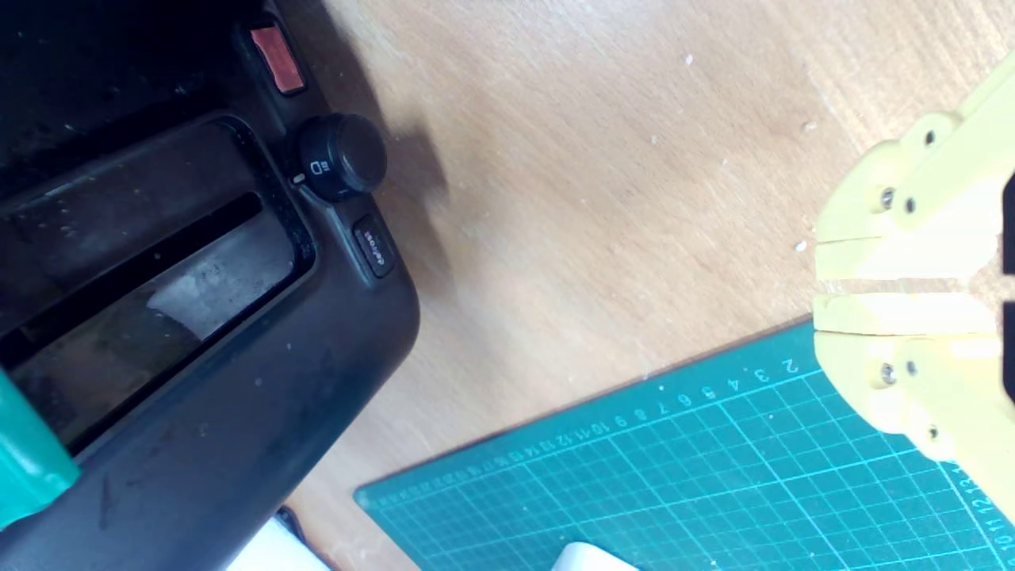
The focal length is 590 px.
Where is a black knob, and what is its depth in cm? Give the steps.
Location: (343, 157)
Endpoints: (302, 166), (383, 143)
Span in pixels = √((383 - 302)² + (166 - 143)²) = 84 px
Actual span ≈ 3.8 cm
Depth = focal length · actual span / span in pixels = 590 · 3.8 / 84 = 26.7 cm
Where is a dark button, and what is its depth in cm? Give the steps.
Location: (368, 231)
Endpoints: (362, 219), (389, 272)
Span in pixels = √((389 - 362)² + (272 - 219)²) = 59 px
Actual span ≈ 2.9 cm
Depth = focal length · actual span / span in pixels = 590 · 2.9 / 59 = 29.0 cm
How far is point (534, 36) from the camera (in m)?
0.258
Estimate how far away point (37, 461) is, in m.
0.139
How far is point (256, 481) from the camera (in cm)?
23.1
